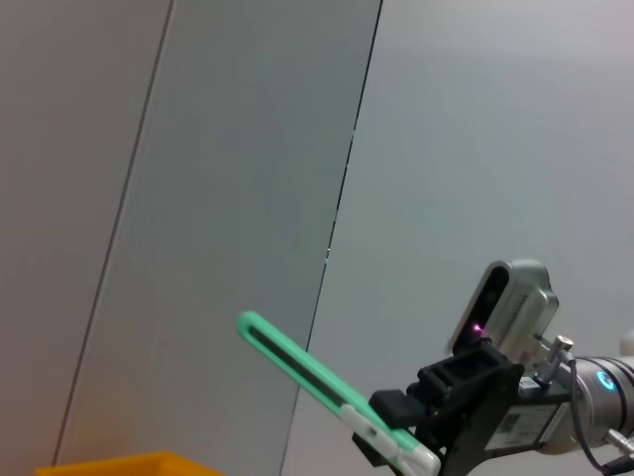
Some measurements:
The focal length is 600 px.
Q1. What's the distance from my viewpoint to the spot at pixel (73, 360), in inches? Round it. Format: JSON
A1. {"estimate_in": 18}

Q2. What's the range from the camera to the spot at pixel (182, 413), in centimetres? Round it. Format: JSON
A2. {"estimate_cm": 59}

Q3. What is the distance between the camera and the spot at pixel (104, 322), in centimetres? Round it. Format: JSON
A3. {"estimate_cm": 48}

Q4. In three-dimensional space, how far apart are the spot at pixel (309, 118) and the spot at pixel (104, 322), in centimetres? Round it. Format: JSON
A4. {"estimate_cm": 36}

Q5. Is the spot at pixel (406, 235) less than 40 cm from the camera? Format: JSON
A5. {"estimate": false}

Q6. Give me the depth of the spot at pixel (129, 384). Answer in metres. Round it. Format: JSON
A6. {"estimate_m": 0.52}

